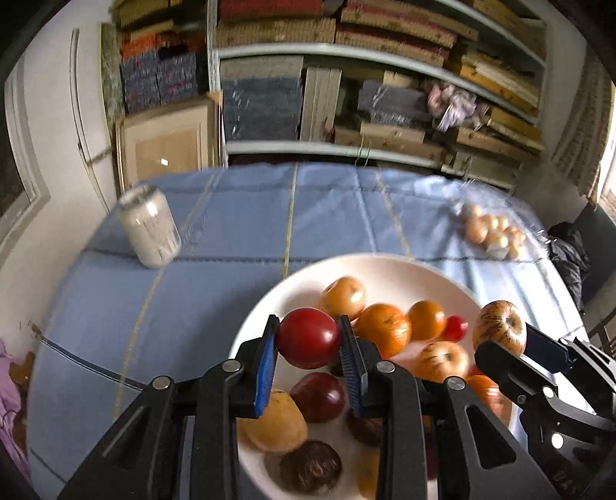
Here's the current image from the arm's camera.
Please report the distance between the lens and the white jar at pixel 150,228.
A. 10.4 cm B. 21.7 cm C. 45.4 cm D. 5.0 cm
B
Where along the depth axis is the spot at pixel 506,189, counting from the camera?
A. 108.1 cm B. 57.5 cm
A
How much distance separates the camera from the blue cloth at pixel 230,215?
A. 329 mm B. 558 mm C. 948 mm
A
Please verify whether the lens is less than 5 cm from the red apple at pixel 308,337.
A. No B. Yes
A
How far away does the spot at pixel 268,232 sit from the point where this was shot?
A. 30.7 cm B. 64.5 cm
A
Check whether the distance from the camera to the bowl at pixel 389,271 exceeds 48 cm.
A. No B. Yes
A
